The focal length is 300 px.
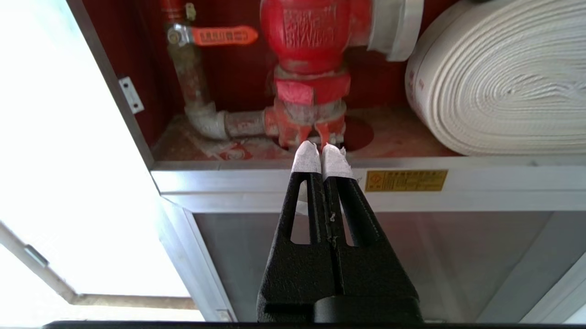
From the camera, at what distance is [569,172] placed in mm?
331

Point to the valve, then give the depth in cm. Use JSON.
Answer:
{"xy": [311, 41], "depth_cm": 29.9}

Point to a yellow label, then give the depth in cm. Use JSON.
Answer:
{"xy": [405, 180], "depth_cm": 35.3}

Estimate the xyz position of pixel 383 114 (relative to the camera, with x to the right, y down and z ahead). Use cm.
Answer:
(13.4, -7.6, 45.0)

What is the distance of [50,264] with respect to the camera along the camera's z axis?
37.76 inches

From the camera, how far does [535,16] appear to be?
272mm

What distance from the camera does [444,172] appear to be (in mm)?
342

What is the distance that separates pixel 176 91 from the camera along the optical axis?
0.473 metres

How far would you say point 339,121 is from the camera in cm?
37.9

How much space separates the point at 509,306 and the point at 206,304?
1.844ft

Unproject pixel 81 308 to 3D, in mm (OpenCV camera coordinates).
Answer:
(-783, 528, 1083)

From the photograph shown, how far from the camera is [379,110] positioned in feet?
1.514

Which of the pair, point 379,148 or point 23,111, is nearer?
point 379,148

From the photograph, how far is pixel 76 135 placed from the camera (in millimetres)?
620

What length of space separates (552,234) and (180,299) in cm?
106.7

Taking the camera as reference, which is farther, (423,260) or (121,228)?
(121,228)

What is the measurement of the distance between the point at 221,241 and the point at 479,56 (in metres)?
0.403

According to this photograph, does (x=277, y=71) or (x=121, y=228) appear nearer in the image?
(x=277, y=71)

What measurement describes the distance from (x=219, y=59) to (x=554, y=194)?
46.8 centimetres
